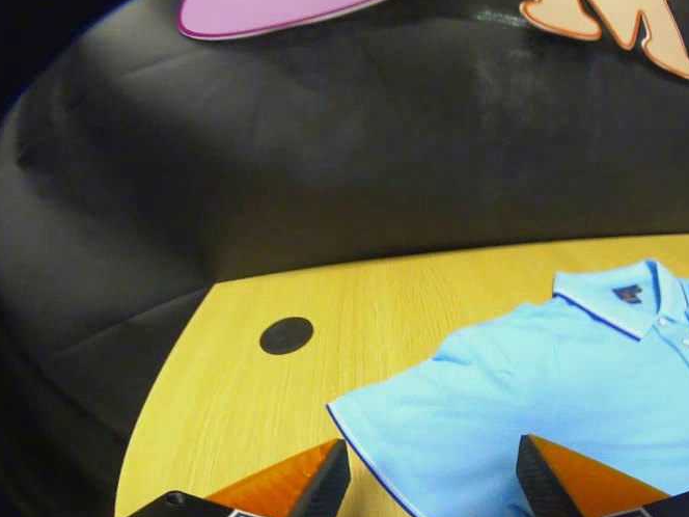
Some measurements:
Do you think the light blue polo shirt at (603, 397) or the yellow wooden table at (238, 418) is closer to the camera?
The light blue polo shirt is closer to the camera.

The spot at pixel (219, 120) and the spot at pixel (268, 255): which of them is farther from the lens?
The spot at pixel (268, 255), by depth.

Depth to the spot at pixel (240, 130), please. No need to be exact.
0.31 meters from the camera.

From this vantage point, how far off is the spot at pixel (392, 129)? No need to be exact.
0.31 meters or so.

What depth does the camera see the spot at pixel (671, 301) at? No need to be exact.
Around 0.20 meters.

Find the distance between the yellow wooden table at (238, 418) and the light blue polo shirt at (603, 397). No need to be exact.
~0.26 meters

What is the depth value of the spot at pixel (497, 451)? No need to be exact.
The spot at pixel (497, 451) sits about 0.14 meters away.

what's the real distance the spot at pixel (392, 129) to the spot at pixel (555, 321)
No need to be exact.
I get 0.26 meters.

